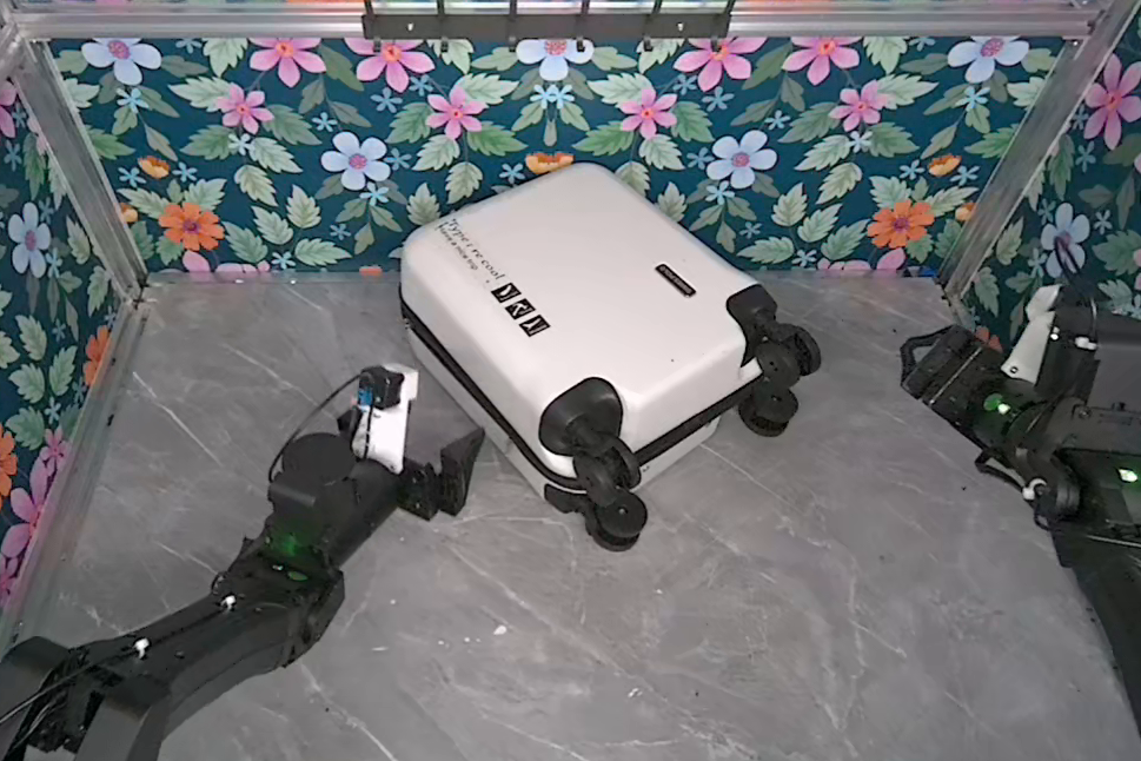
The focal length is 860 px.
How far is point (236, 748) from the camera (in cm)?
83.1
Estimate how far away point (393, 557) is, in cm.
95.7
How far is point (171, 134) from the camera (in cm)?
107.2
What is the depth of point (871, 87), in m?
1.033
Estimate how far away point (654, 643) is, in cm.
89.7
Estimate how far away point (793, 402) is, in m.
1.050
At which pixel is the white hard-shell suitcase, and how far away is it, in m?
(582, 316), 0.901 m
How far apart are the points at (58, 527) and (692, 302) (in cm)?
78.2
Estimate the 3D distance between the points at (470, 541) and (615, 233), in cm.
38.6
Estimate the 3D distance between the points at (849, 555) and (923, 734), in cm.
19.2
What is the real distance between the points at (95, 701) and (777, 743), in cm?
63.5
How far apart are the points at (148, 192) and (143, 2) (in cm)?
27.8
